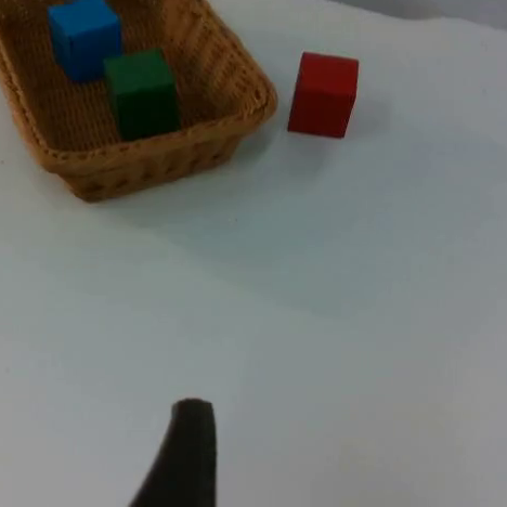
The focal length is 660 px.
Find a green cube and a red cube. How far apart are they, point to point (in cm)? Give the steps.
Green cube: at (141, 90), depth ≈ 51.4 cm
Red cube: at (322, 92), depth ≈ 53.7 cm
Gap in the image plane ≈ 14.6 cm
Depth gap = 53.7 − 51.4 = 2.3 cm
Total distance = √(gap in the image plane² + depth gap²) = √(14.6² + 2.3²) = 14.8 cm
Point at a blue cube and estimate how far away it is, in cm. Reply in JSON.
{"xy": [83, 36], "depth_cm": 56.2}
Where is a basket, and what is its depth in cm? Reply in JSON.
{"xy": [147, 166], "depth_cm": 49.8}
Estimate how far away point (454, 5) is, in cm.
68.2
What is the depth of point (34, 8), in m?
0.645
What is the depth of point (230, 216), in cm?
51.5
